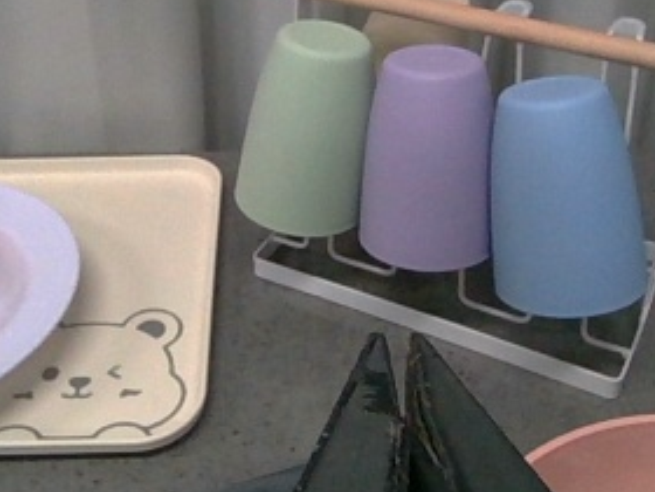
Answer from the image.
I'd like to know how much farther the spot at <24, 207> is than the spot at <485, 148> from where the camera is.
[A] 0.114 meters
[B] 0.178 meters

[A] 0.114 meters

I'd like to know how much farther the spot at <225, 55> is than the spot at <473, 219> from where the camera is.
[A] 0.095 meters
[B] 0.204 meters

[B] 0.204 meters

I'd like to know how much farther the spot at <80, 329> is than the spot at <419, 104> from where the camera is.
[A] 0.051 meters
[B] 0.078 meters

[B] 0.078 meters

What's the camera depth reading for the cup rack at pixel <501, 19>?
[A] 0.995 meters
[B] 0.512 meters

[B] 0.512 meters

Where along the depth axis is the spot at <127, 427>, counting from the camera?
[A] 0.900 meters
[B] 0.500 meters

[B] 0.500 meters

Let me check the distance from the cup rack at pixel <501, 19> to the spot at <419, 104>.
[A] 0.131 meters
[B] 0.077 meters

[B] 0.077 meters

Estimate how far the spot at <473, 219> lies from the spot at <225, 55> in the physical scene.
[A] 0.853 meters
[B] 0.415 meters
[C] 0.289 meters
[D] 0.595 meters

[C] 0.289 meters

